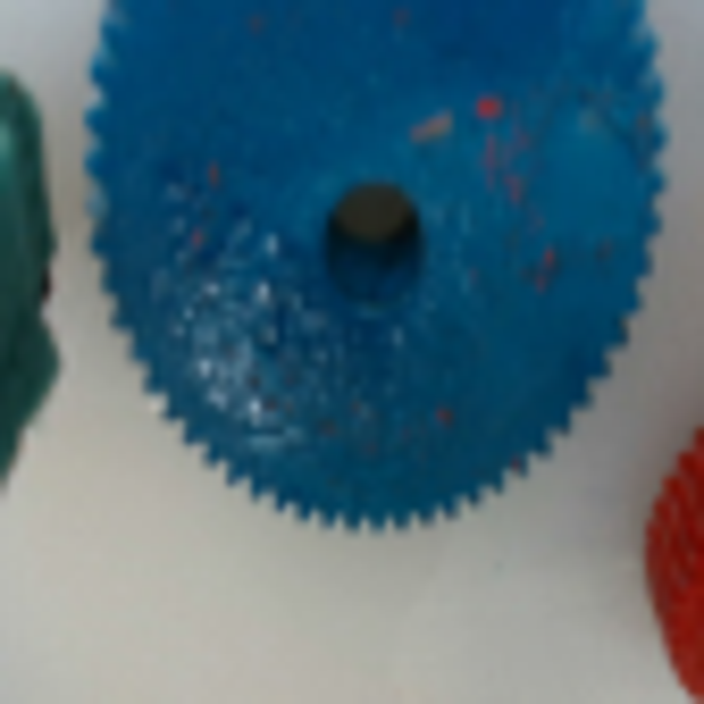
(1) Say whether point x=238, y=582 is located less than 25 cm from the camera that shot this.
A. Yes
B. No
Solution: B
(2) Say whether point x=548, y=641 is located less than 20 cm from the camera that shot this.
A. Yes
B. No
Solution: B
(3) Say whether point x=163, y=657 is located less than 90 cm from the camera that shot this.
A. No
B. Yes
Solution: B
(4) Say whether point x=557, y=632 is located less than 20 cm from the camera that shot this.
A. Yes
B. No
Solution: B
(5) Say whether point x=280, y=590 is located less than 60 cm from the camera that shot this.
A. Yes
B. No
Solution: A
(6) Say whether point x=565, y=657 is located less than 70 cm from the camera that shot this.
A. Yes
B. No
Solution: A
